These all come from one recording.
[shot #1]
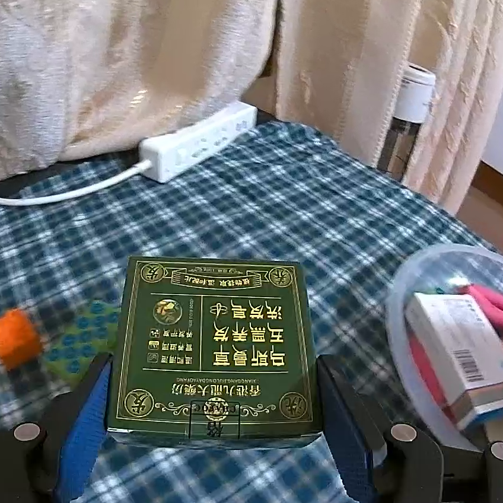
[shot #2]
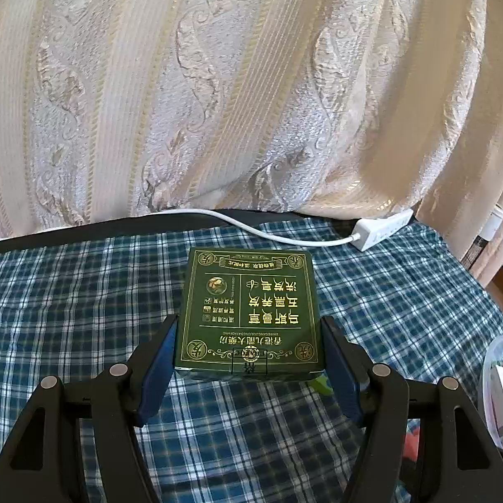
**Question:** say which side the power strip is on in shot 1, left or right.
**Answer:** Left.

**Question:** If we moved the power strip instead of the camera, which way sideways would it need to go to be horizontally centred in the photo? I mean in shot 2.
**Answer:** Left.

